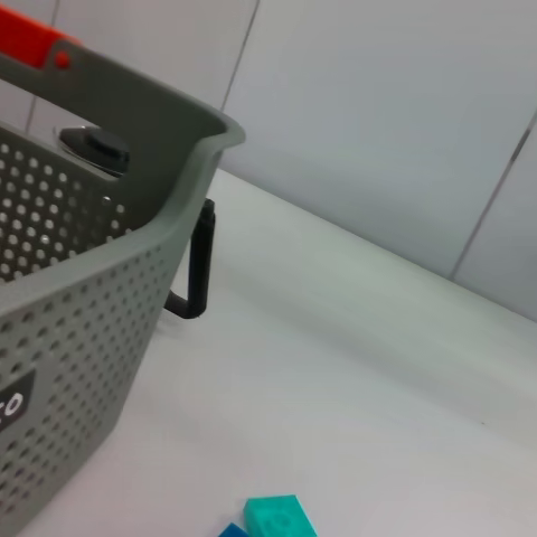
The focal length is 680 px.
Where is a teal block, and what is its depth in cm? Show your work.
Location: (272, 517)
Endpoints: (245, 516), (305, 516)
Apparent size = 305 - 245 = 60 px
Real size ≈ 3.4 cm
Depth = focal length · real size / apparent size = 680 · 3.4 / 60 = 38.5 cm
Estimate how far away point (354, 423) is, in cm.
51.1
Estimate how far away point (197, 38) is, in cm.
94.2
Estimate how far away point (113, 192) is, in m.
0.391
